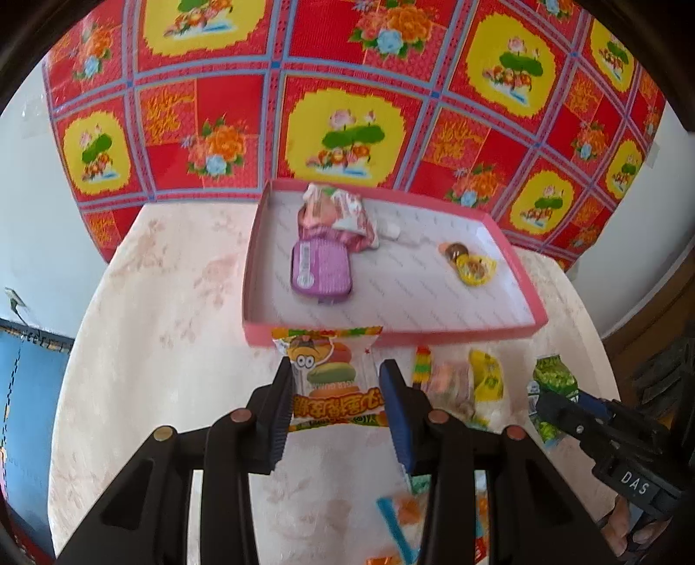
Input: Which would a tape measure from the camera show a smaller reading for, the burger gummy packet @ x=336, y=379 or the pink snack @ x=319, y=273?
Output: the burger gummy packet
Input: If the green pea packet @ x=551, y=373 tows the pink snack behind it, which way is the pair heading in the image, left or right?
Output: right
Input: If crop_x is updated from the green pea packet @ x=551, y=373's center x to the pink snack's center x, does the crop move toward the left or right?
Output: left
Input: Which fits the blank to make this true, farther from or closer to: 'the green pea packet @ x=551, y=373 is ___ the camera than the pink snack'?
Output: closer to
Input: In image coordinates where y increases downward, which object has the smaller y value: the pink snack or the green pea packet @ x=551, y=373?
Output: the pink snack
